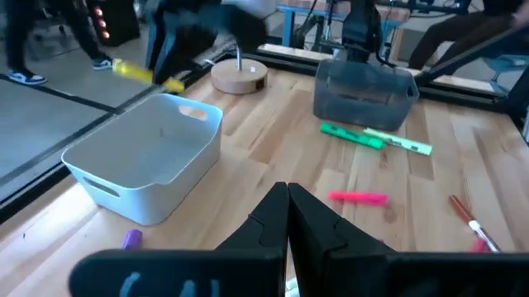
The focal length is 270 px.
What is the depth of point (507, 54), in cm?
56.4
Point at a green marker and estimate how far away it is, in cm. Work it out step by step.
Location: (364, 139)
Opposite edges: (321, 126), (383, 145)
Size in pixels = √((383 - 321)² + (145 - 126)²) = 65 px
Physical size ≈ 11.9 cm
Depth = focal length × physical size / size in pixels = 270 × 11.9 / 65 = 49.4 cm
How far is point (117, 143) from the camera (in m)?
0.40
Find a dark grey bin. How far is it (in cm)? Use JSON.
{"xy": [366, 94], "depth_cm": 64.7}
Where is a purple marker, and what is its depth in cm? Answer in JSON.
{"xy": [131, 243], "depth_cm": 31.4}
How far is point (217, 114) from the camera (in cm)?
42.2
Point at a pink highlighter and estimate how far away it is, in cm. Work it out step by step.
Location: (375, 199)
Opposite edges: (328, 194), (387, 200)
Size in pixels = √((387 - 328)² + (200 - 194)²) = 59 px
Physical size ≈ 8.6 cm
Depth = focal length × physical size / size in pixels = 270 × 8.6 / 59 = 39.4 cm
